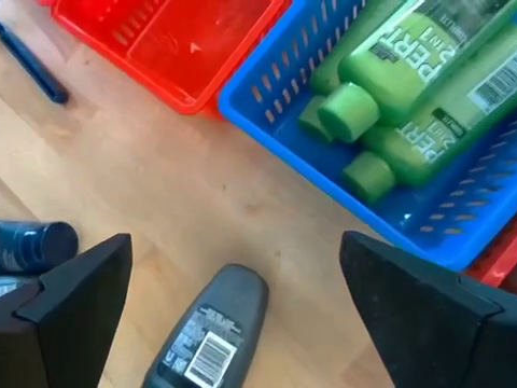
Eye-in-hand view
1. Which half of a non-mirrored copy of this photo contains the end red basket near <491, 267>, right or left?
right
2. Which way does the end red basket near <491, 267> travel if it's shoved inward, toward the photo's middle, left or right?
left
